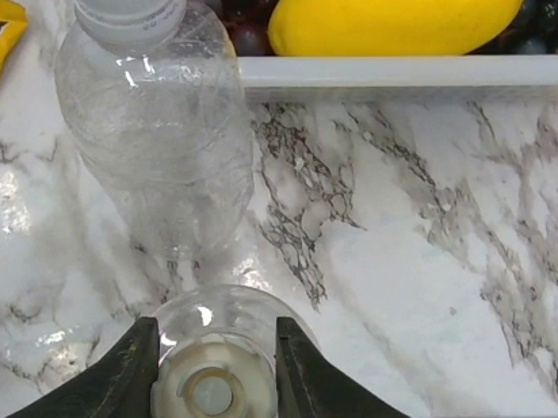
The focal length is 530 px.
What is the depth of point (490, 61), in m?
0.23
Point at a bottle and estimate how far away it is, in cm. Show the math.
Location: (153, 108)
Edge pixels: (61, 110), (238, 69)
Span in pixels = √((238 − 61)² + (110 − 69)²) = 182 px
Actual span ≈ 6.5 cm
Distance = focal length × actual span ÷ span in pixels = 530 × 6.5 ÷ 182 = 18.9 cm
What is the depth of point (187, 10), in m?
0.16
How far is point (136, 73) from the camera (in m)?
0.17
